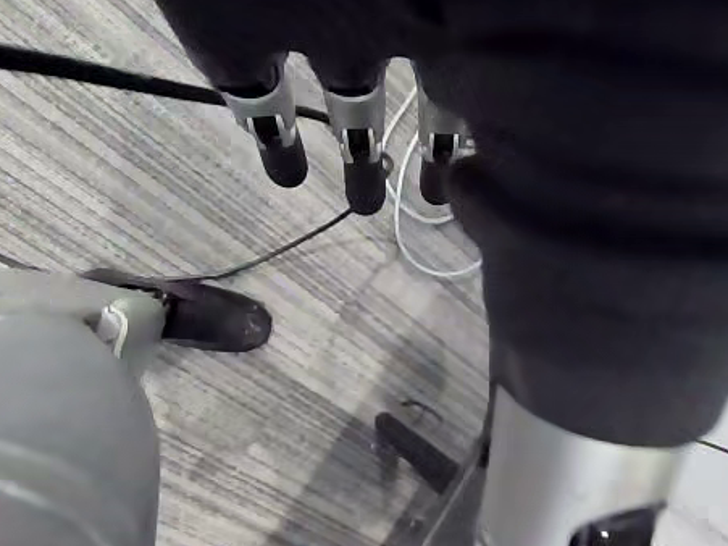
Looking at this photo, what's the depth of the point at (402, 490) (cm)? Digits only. 67.2
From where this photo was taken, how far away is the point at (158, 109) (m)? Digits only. 0.561
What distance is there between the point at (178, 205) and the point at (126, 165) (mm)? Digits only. 64
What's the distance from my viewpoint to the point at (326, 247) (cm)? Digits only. 61.0
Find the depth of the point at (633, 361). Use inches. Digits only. 2.0
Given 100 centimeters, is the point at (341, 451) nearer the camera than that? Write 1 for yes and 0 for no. 1
